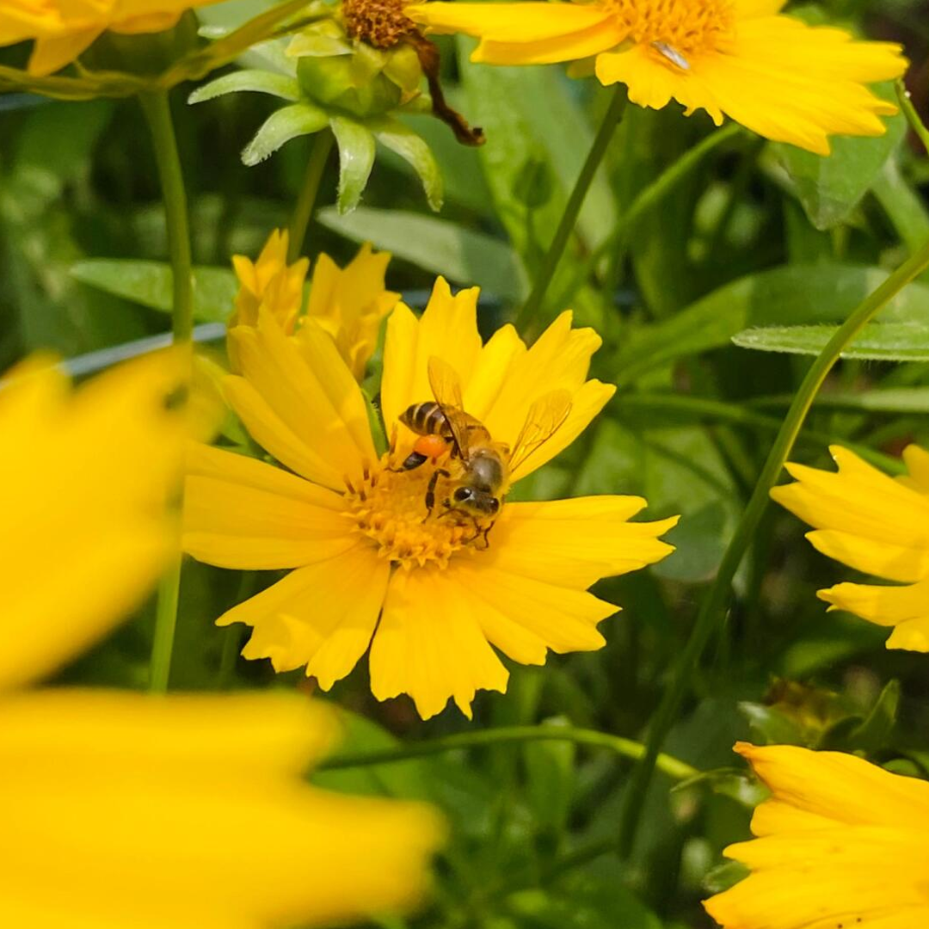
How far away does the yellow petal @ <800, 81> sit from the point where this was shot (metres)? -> 0.184 metres
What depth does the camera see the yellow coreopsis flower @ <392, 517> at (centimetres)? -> 18.2 centimetres
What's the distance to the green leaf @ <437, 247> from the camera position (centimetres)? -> 25.2 centimetres
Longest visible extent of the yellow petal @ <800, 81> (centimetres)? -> 2.0 centimetres
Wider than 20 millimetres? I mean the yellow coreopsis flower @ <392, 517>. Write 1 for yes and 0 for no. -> 1
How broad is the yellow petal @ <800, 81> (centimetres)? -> 1.1 centimetres
